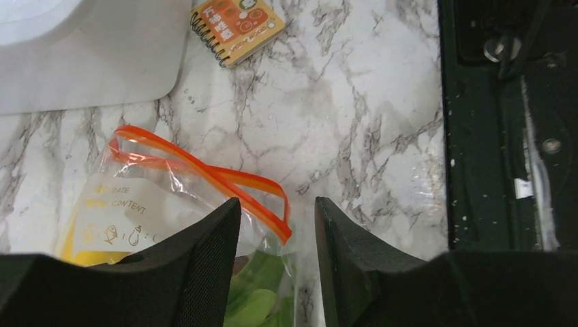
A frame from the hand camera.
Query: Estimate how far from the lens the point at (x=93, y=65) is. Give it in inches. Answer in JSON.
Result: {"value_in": 10.0}
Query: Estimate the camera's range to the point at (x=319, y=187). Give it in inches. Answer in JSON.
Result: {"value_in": 10.8}
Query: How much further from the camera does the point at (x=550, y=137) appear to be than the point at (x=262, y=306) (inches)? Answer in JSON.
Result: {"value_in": 1.5}
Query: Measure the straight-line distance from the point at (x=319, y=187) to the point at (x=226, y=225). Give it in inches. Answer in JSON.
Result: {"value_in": 6.5}
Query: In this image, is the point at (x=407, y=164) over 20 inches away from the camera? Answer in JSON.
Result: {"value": false}
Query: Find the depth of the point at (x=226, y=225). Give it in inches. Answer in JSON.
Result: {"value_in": 4.5}
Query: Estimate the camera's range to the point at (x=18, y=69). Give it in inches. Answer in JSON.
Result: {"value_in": 10.4}
